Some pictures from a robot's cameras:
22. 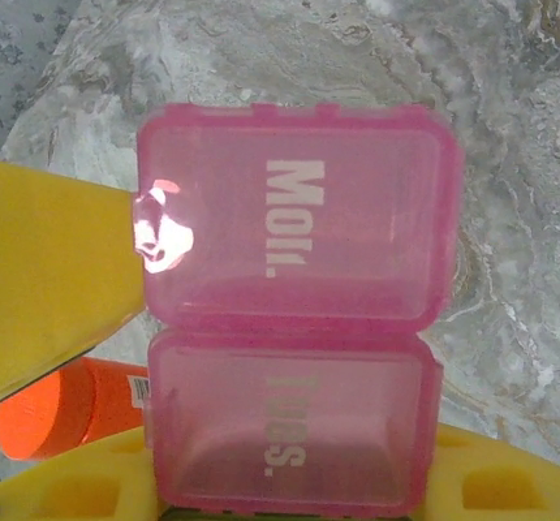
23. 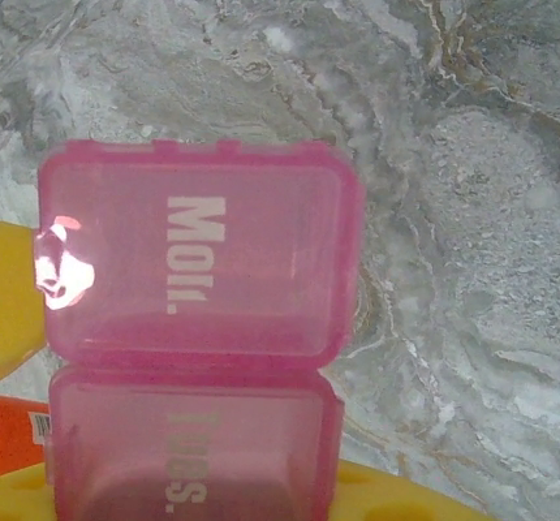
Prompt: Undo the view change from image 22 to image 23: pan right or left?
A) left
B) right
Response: A

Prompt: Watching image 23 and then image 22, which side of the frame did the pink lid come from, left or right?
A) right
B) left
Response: B

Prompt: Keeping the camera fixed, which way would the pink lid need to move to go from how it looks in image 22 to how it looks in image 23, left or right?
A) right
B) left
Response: B

